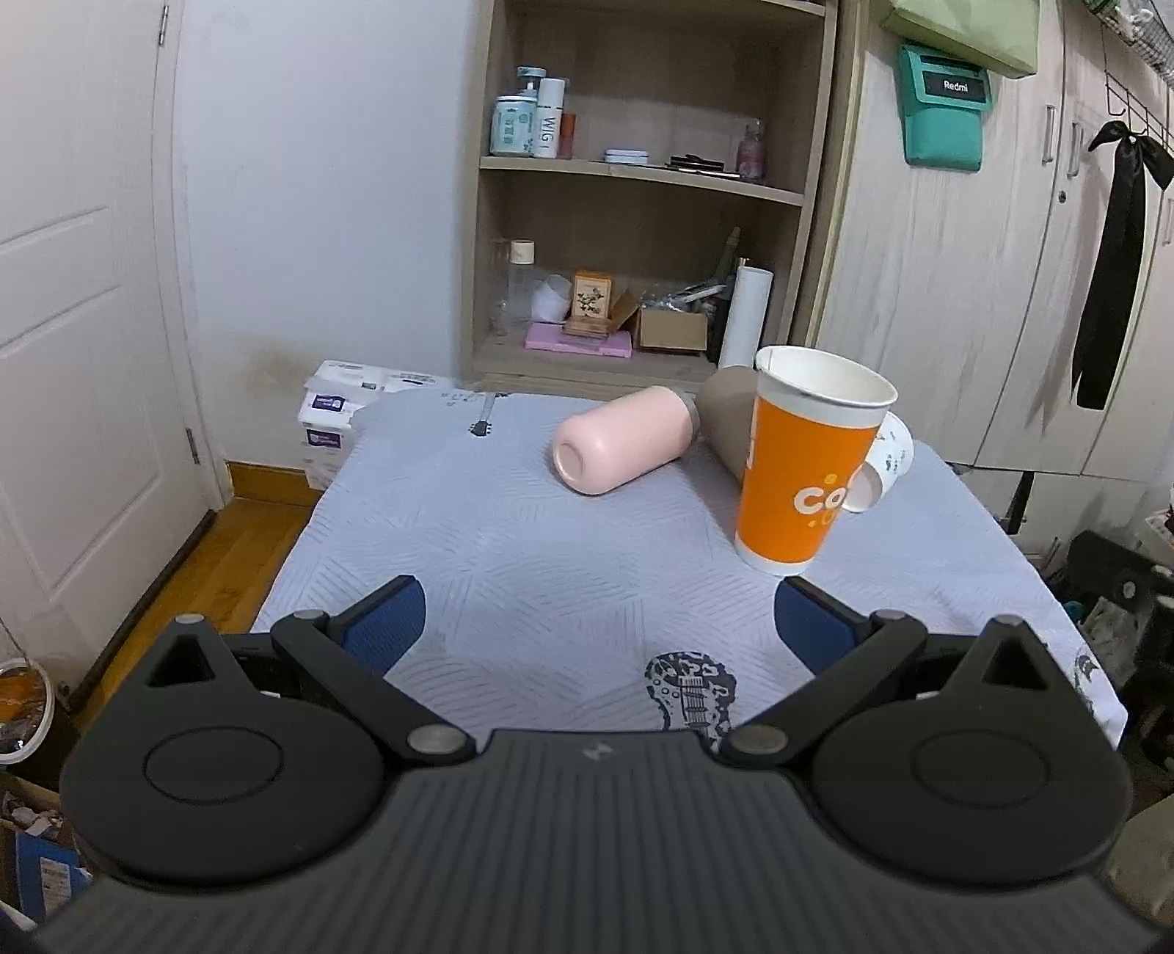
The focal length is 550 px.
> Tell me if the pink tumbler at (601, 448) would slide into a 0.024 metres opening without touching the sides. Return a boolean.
false
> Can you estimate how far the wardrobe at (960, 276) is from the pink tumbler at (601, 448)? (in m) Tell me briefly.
approx 0.656 metres
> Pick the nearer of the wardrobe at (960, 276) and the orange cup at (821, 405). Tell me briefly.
The orange cup, by the look of it.
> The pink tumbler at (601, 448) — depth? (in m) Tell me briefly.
I'd estimate 0.377 metres.
